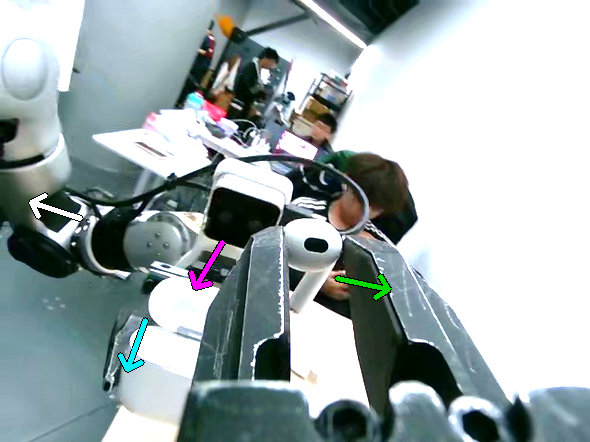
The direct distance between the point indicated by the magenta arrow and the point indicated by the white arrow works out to 22.8 cm.
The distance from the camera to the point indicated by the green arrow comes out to 6.8 cm.
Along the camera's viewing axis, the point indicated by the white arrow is 29.4 cm out.
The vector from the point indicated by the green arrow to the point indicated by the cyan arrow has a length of 10.6 cm.
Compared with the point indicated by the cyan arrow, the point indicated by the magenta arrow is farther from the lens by 2.2 cm.
